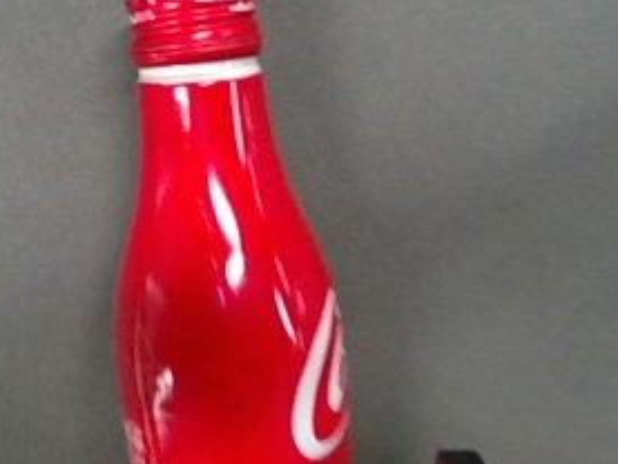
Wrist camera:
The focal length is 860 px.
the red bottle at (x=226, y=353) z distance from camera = 6.6 inches.
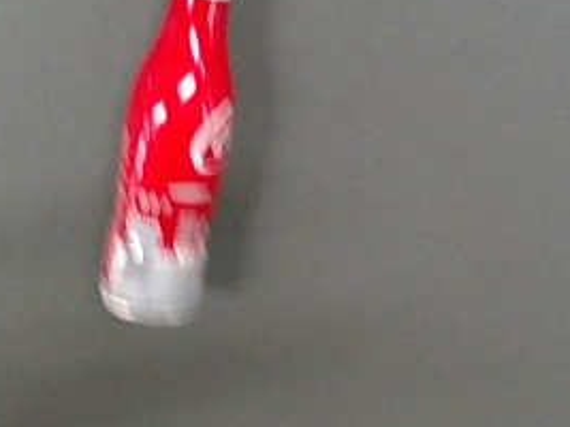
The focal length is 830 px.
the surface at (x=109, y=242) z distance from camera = 16.8 inches.
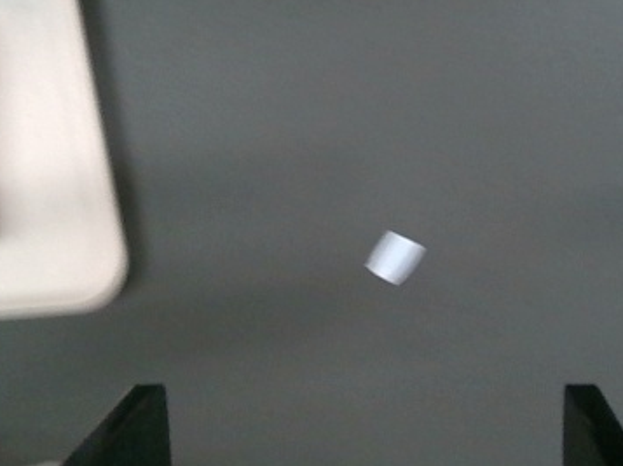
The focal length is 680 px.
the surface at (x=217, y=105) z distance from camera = 15.2 inches.
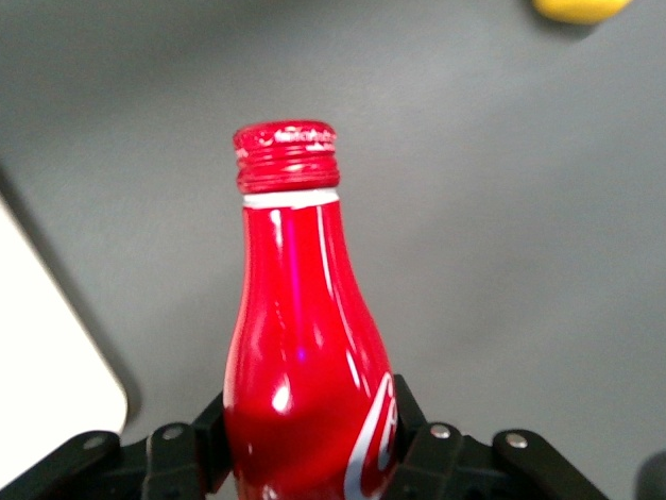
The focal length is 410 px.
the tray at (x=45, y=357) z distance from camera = 13.3 inches.
